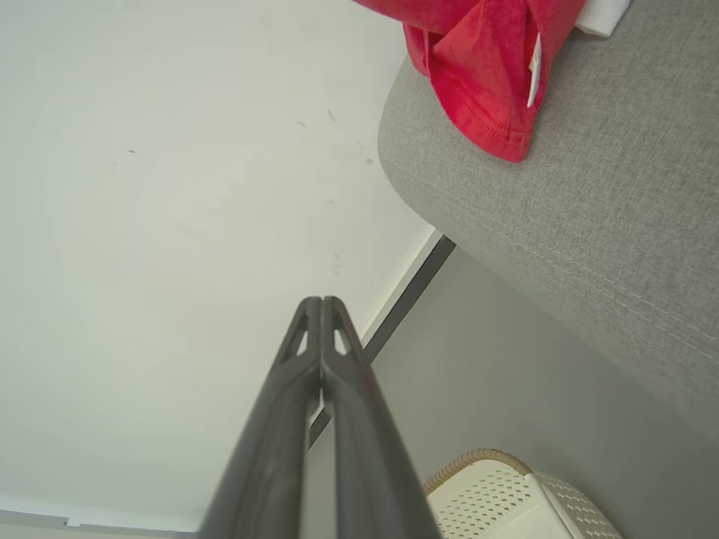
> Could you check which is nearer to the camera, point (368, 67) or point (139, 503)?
point (368, 67)
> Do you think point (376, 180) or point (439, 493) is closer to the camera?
point (439, 493)
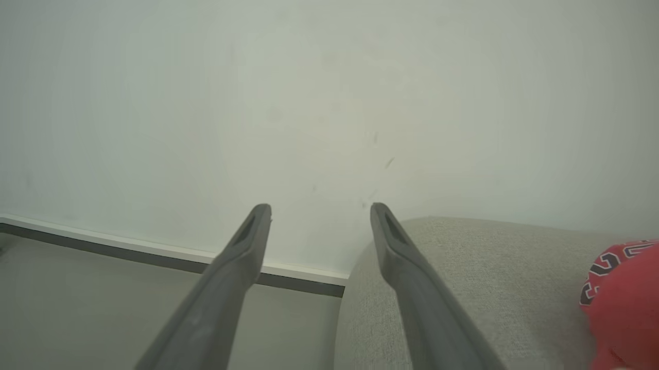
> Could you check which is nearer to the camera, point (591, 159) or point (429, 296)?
point (429, 296)
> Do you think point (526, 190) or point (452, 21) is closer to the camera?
point (452, 21)
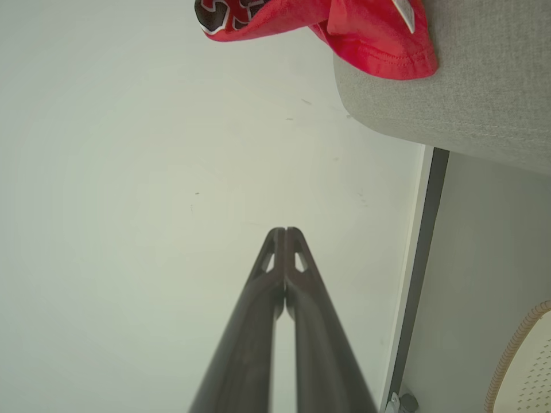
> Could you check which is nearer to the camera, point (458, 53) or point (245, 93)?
point (458, 53)
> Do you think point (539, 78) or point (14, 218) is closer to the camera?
point (539, 78)
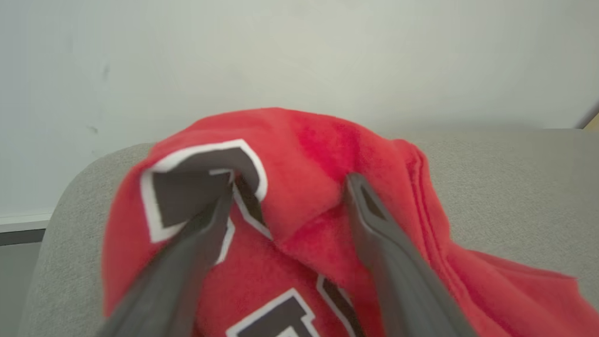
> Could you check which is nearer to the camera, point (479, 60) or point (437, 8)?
point (437, 8)
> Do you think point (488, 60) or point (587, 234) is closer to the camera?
point (587, 234)
